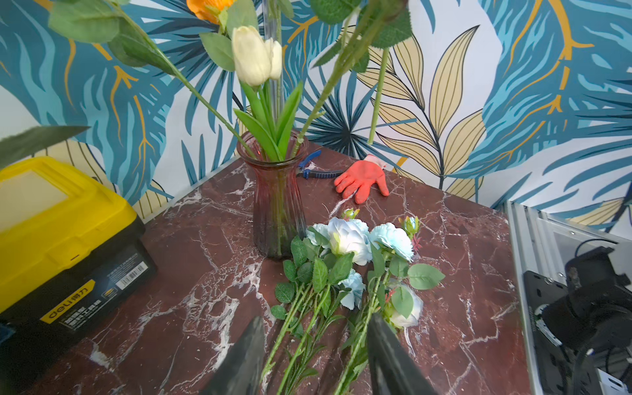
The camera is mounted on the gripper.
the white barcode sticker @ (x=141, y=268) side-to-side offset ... 28.2 centimeters to the left
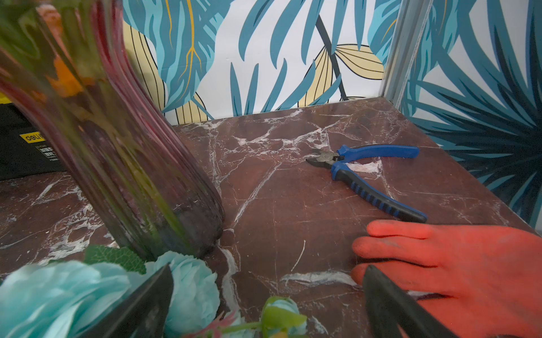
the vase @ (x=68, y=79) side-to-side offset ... 10.4 centimeters to the left
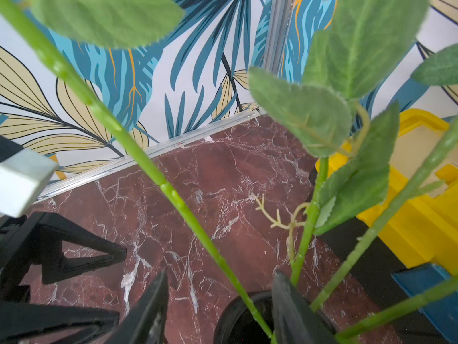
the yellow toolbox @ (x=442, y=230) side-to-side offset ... 20.4 centimeters to the right
